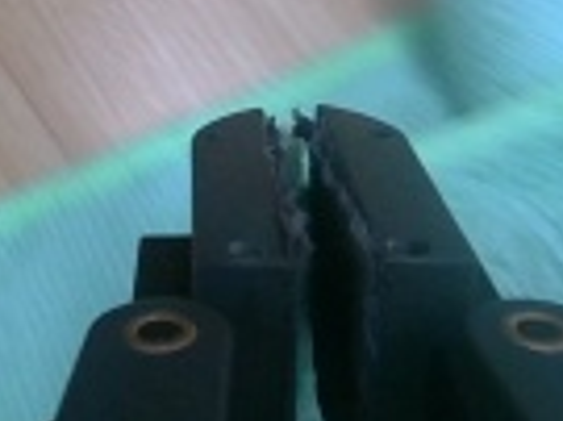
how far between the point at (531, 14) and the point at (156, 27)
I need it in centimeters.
Close to 7.2 centimeters.
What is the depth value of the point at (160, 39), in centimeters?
17.4 centimeters or so.
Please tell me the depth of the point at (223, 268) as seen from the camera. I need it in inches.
2.9 inches from the camera.
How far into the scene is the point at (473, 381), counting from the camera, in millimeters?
I'd say 69 millimeters.
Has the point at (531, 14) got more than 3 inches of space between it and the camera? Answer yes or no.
Yes.
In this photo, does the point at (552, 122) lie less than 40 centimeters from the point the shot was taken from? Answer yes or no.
Yes.
